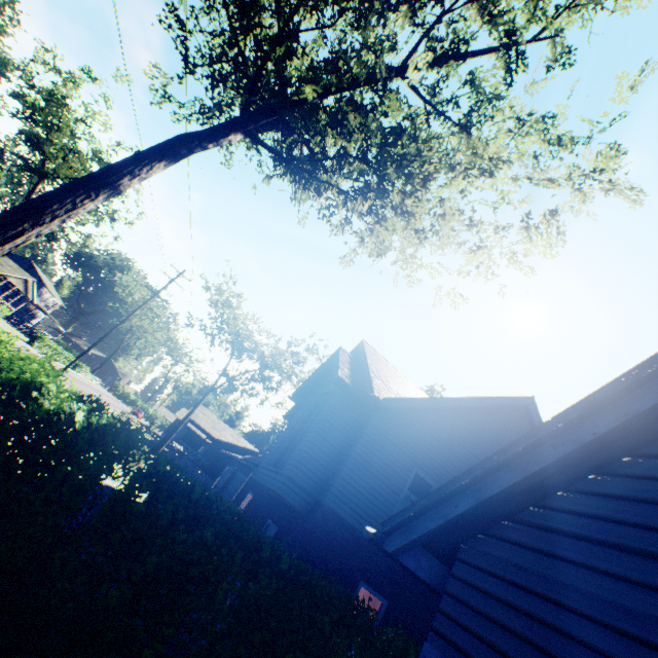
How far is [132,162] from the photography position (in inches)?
247

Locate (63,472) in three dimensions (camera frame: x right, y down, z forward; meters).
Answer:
(-3.79, 2.05, 4.70)

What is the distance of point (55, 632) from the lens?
13.6 feet

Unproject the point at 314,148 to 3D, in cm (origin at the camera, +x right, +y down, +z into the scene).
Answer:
(-64, -776, 1415)

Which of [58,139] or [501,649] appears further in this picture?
[58,139]

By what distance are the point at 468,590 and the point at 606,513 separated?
145 cm

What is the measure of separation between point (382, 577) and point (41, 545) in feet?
27.0

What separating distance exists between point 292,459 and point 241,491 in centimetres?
891

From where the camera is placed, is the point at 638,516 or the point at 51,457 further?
the point at 51,457

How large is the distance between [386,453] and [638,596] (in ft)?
27.9

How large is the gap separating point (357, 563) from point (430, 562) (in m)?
6.71

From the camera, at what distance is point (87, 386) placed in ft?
160

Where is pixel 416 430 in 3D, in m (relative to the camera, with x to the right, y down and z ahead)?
(2.97, 3.42, 11.12)

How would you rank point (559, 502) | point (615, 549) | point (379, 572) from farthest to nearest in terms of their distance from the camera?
1. point (379, 572)
2. point (559, 502)
3. point (615, 549)

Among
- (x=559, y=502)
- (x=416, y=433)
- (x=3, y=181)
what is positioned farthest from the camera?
(x=3, y=181)

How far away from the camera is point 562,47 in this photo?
30.7 feet

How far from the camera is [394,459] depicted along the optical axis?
34.4 feet

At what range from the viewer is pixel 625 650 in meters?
2.11

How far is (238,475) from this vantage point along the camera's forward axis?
20891mm

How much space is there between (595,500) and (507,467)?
690 mm

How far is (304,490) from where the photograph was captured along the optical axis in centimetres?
969

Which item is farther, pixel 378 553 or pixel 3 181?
pixel 3 181

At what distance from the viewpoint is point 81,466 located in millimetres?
4801
